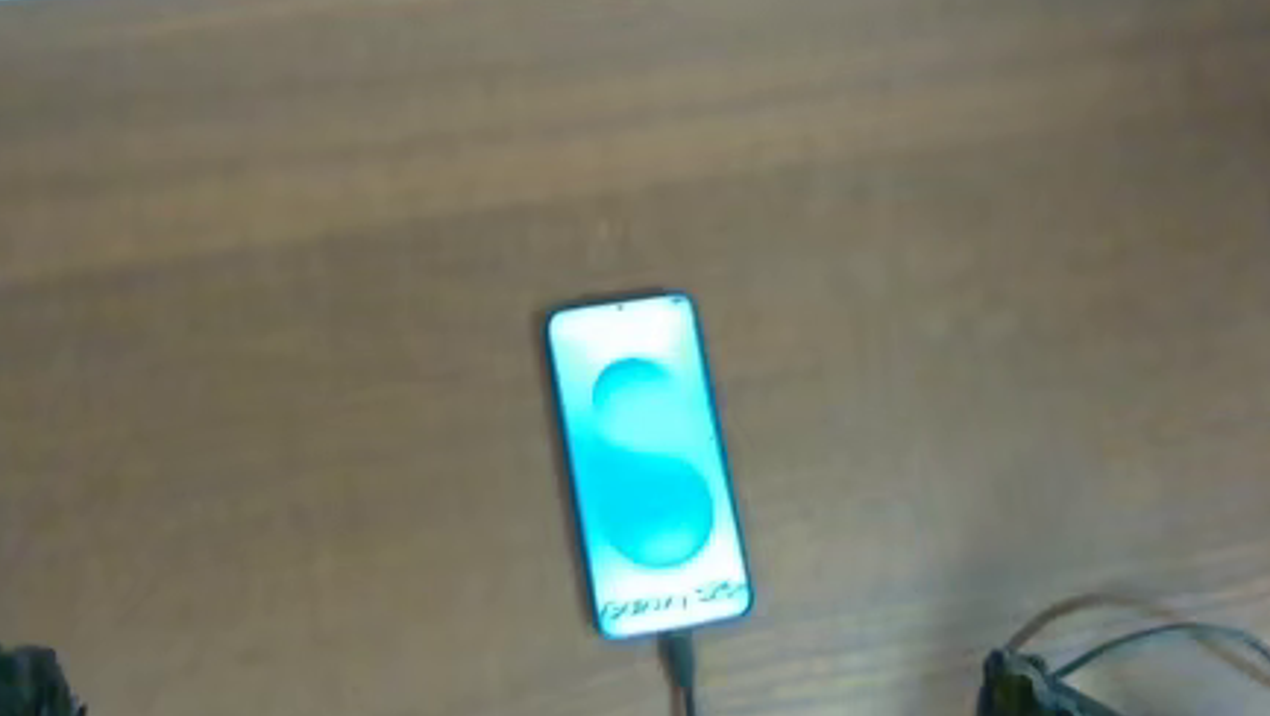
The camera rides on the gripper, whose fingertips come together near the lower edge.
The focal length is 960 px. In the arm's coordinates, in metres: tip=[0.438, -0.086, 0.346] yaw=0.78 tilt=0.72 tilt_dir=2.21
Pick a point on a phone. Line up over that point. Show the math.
Phone: pixel (646, 459)
Going straight down, the gripper lands at: (444, 636)
Gap right in the picture ≈ 0.094 m
Gap up in the picture ≈ 0.083 m
Picture right, in the arm's axes = (cos(yaw), sin(yaw)) = (cos(0.78), sin(0.78)) = (0.711, 0.703)
Picture up, in the arm's axes = (-sin(yaw), cos(yaw)) = (-0.703, 0.711)
Move = gap right × picture right + gap up × picture up = 0.094 × (0.711, 0.703) + 0.083 × (-0.703, 0.711) = (0.008, 0.125) m
Goal = tip + move = (0.438, -0.086) + (0.008, 0.125) = (0.446, 0.039) m
Length of the move = √(0.008² + 0.125²) = 0.125 m
Lined up already (within 0.02 m)? 0.125 ≥ 0.02, so no
